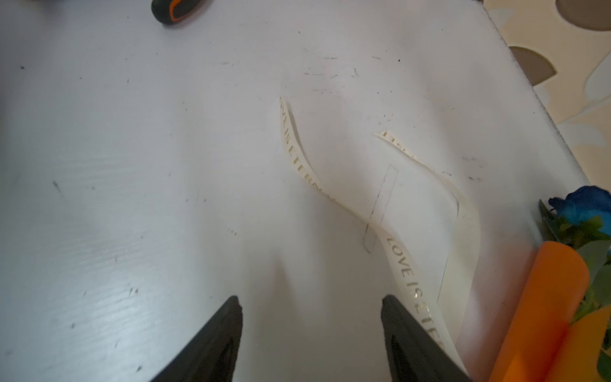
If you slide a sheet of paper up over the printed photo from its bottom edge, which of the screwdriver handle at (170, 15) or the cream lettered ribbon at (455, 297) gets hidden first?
the cream lettered ribbon
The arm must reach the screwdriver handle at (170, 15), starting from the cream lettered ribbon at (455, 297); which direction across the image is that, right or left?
left
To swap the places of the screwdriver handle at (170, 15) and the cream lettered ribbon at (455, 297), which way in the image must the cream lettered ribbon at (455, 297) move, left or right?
left
